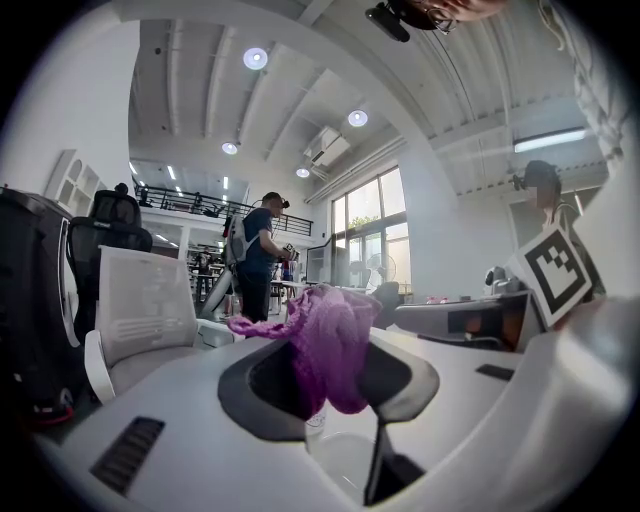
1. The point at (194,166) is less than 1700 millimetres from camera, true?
No.
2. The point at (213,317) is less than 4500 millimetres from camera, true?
Yes.
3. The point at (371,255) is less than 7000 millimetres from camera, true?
Yes.
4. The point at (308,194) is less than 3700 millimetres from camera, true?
No.
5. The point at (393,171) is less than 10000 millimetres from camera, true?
Yes.
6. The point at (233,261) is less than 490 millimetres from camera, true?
No.
